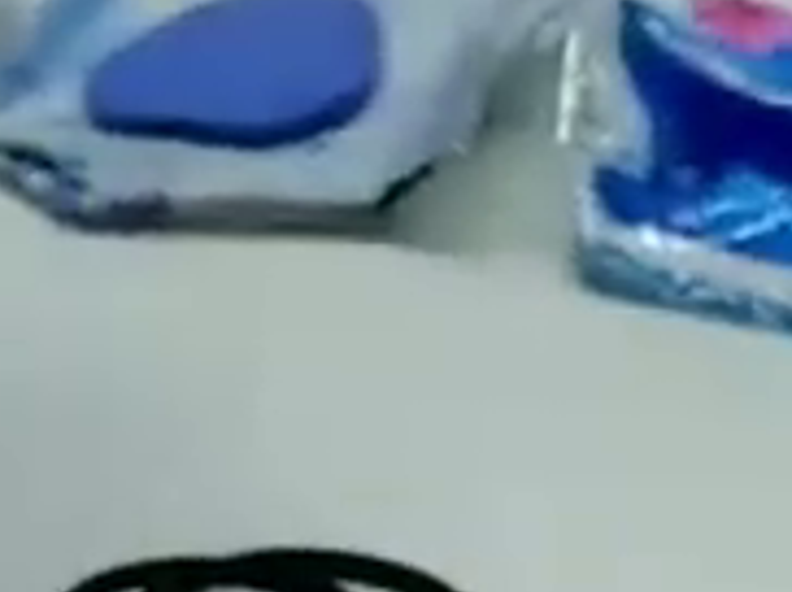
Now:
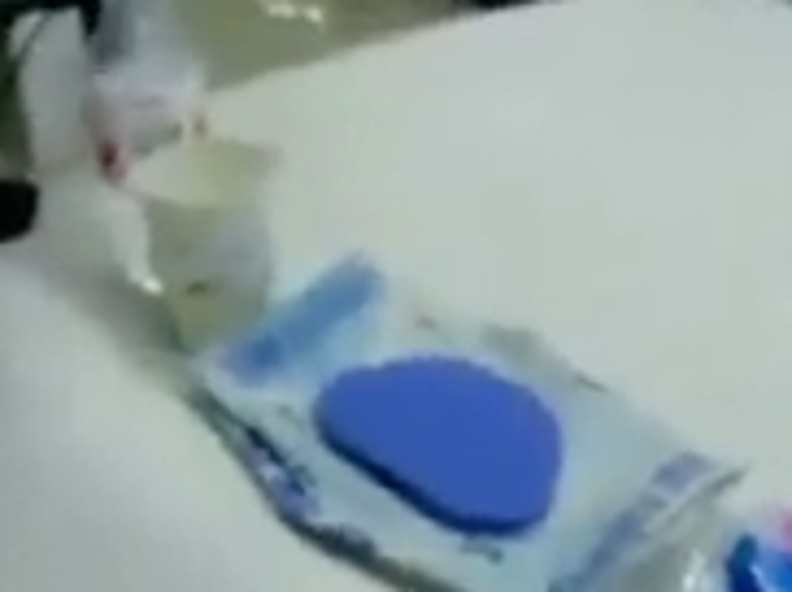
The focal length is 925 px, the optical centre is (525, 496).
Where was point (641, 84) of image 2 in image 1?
out of view
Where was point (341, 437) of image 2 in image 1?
[115, 114]
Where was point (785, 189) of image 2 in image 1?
out of view
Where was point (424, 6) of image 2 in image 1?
out of view
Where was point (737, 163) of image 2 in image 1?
out of view
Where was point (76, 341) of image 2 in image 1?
out of view
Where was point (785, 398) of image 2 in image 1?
out of view
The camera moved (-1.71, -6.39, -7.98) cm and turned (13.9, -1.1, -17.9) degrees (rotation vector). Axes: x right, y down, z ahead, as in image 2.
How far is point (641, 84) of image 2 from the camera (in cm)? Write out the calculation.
Match in image 1: out of view, so can't triangulate
Depth by eye ≈ 69.7 cm
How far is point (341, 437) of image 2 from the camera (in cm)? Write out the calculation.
Match in image 1: (115, 114)
Lens distortion: too large to triangulate
Depth by eye ≈ 35.1 cm
